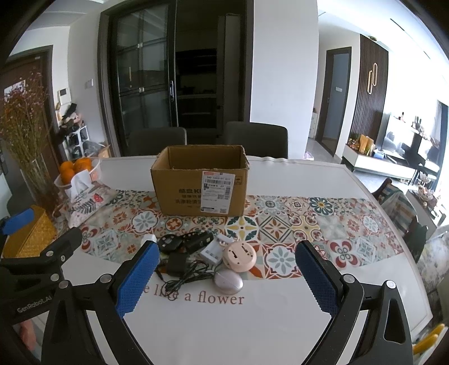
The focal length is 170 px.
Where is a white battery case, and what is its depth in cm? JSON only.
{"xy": [211, 254], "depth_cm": 37.8}
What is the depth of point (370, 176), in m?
2.167
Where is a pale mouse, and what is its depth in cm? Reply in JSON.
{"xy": [228, 281], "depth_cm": 30.7}
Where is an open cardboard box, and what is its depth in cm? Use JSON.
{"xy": [200, 180], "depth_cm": 40.7}
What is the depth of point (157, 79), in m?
1.351
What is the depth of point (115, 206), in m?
0.507
